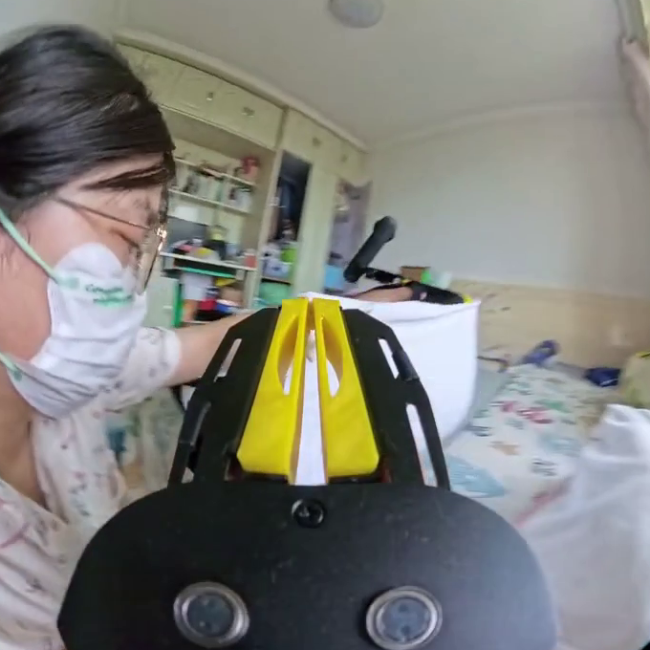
What's the z-distance of point <250, 249> from the camera?
Answer:
Around 3.64 m
Range to point <283, 154>?
Answer:
Around 3.54 m
What's the distance to point <221, 163> from the camera position?
Answer:
Around 3.58 m
Camera-to-point <213, 91> range?
Answer:
Around 2.62 m
How far back from the lens is point <209, 196>?
Answer:
Around 3.49 m
Which would the camera see as farther away: point <270, 211> or point <544, 352>?
Answer:
Point <270, 211>
